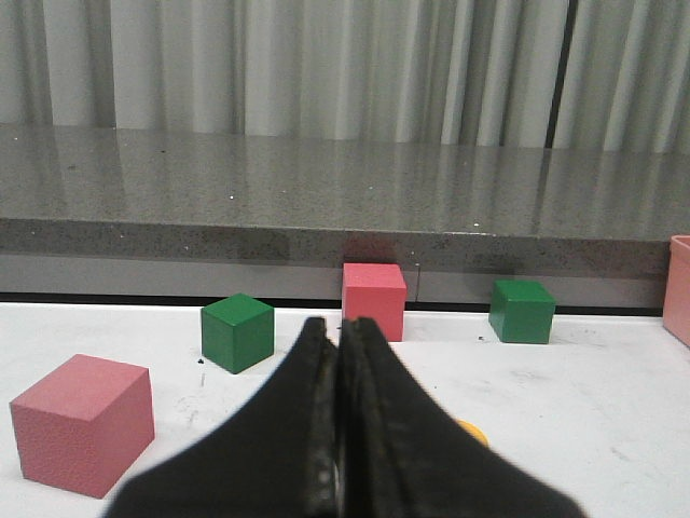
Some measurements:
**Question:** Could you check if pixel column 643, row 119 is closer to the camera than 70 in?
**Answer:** Yep

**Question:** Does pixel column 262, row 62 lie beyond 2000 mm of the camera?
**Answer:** Nope

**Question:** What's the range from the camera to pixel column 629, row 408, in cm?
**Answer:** About 44.8 cm.

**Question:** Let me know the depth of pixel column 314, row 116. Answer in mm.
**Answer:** Its depth is about 1183 mm.

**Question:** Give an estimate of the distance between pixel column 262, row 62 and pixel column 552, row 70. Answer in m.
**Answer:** That's roughly 0.612 m.

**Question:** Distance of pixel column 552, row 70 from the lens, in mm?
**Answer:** About 1131 mm from the camera.

